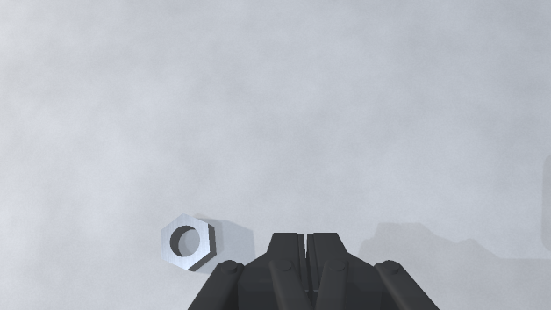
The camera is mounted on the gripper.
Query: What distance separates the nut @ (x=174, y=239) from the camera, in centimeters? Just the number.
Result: 26.0
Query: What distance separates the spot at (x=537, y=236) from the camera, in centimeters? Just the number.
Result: 24.2
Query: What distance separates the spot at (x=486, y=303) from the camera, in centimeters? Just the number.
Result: 23.6
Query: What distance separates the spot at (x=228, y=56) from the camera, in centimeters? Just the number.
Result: 29.8
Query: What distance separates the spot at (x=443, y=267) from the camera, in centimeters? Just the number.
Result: 24.4
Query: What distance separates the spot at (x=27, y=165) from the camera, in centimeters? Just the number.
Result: 29.5
